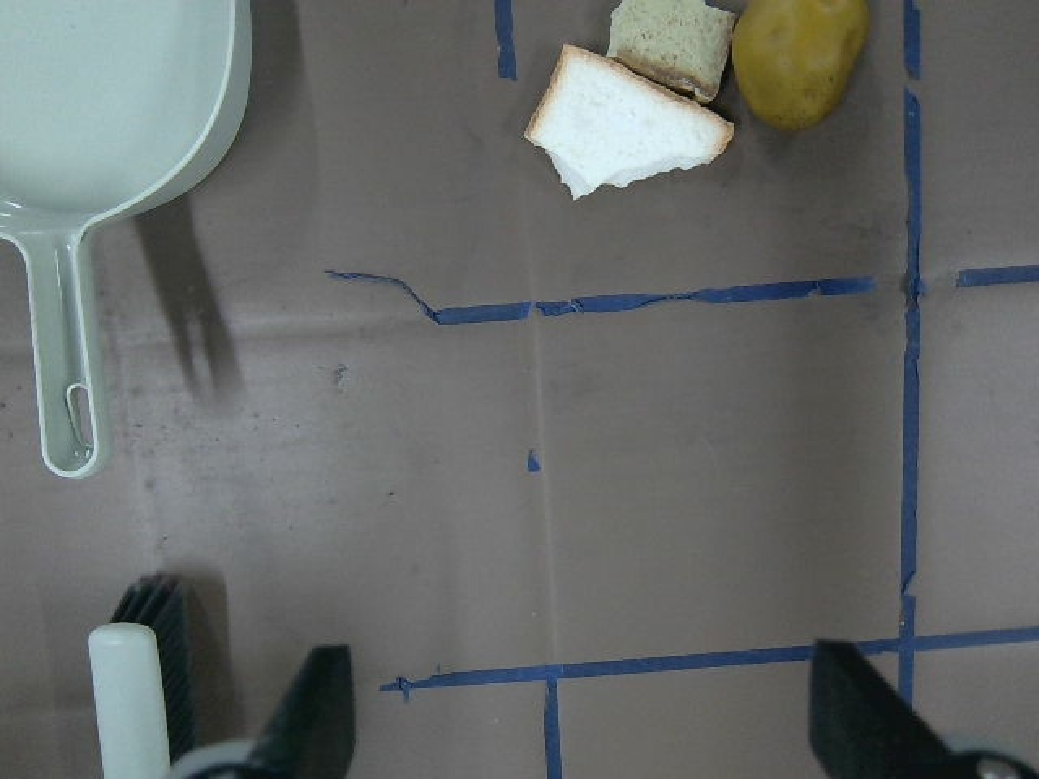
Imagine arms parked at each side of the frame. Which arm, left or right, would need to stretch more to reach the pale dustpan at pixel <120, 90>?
Right.
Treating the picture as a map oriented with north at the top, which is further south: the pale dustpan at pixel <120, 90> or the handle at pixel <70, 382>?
The handle.
